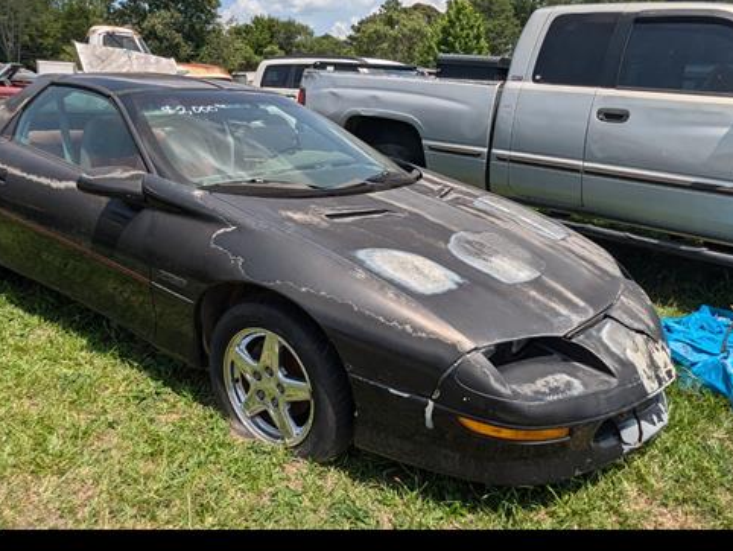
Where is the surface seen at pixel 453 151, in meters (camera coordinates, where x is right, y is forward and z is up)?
(0.69, 5.01, 0.99)

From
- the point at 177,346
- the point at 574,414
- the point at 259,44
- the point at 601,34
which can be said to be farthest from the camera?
the point at 259,44

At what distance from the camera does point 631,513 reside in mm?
2320

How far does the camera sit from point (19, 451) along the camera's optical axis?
2.53 m

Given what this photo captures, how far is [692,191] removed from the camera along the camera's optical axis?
4033 millimetres

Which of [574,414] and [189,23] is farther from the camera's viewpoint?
[189,23]

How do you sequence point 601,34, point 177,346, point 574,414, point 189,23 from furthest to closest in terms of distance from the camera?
1. point 189,23
2. point 601,34
3. point 177,346
4. point 574,414

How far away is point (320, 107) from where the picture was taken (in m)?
5.66

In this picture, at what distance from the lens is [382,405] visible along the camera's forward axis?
7.09 ft

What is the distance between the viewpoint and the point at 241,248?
2438 mm

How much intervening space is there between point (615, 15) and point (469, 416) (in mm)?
3604

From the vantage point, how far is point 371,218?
2706mm

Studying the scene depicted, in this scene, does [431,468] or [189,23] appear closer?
[431,468]

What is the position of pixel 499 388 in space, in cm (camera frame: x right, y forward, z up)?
(42, 202, -36)

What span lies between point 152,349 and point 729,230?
3516 millimetres

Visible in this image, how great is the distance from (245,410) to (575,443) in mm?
1284

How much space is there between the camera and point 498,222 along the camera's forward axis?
2.98 meters

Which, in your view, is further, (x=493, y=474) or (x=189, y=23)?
(x=189, y=23)

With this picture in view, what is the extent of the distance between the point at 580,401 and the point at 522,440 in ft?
0.78

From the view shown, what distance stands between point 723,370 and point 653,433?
103cm

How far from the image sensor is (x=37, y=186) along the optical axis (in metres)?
3.22

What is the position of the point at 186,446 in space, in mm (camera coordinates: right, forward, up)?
(-731, 2565, -692)

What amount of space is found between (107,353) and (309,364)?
1.50 metres
